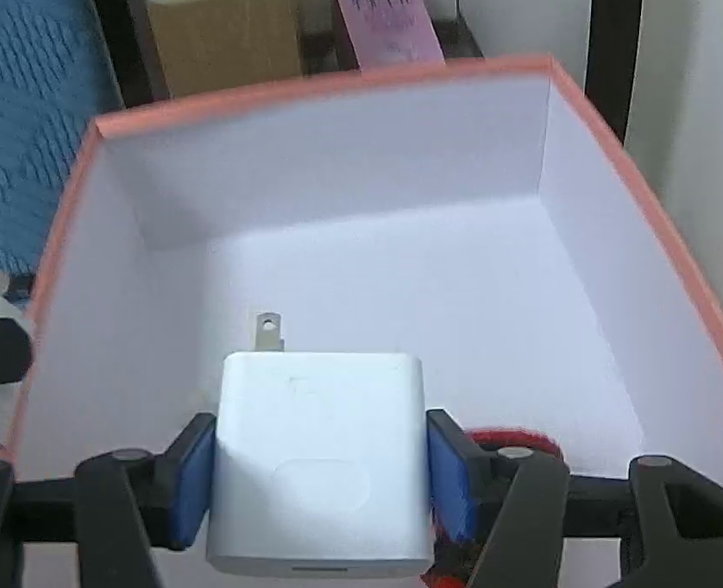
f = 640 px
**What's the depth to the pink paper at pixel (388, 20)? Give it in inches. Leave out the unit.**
38.0

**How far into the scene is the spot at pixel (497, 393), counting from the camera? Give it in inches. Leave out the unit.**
12.6

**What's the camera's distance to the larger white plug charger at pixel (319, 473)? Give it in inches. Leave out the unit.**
4.6

